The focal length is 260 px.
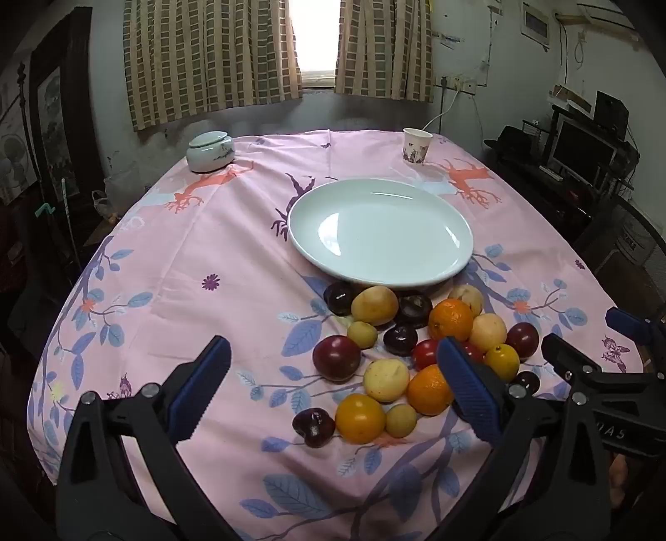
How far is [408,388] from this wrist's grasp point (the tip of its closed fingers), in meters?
0.105

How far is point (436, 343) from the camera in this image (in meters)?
0.212

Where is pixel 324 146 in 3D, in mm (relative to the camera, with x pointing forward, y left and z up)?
(650, 22, 322)

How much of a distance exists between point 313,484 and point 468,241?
12.78 inches

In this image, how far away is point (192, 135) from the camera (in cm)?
108.7

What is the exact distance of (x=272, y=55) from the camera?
2.662ft

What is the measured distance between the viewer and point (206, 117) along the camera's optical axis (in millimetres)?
1044

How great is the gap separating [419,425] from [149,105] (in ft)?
5.073

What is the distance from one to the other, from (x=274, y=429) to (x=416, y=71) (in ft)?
4.278

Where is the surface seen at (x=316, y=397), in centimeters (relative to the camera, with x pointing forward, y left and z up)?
(19.9, 1.4, -11.5)

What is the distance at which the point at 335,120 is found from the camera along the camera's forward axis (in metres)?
1.143

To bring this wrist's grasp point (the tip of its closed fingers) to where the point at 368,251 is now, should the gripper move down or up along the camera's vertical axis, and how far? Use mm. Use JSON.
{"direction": "up", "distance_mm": 52}

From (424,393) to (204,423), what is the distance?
18.8 cm

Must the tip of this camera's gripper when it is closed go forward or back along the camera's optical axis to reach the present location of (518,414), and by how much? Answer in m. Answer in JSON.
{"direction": "back", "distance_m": 0.080}

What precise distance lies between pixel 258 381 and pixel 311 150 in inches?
23.08

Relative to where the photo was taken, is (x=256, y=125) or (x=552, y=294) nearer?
(x=552, y=294)

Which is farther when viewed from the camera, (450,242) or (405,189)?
(405,189)

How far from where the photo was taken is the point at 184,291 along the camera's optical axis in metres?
0.286

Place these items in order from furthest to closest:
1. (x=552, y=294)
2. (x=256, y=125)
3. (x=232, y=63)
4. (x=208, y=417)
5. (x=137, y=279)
1. (x=256, y=125)
2. (x=232, y=63)
3. (x=137, y=279)
4. (x=552, y=294)
5. (x=208, y=417)

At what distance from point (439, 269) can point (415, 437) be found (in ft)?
0.668

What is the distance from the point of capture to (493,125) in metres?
1.123

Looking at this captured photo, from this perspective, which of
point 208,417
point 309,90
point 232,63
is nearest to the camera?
point 208,417

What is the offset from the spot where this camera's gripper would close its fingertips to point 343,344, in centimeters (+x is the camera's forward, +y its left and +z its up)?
(7.4, -0.9, -3.2)

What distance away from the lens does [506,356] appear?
0.182 m

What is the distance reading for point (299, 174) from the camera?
524 millimetres

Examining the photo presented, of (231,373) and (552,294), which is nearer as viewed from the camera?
(231,373)

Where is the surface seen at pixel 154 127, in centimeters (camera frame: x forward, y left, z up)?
(100.6, 98.7, 75.3)
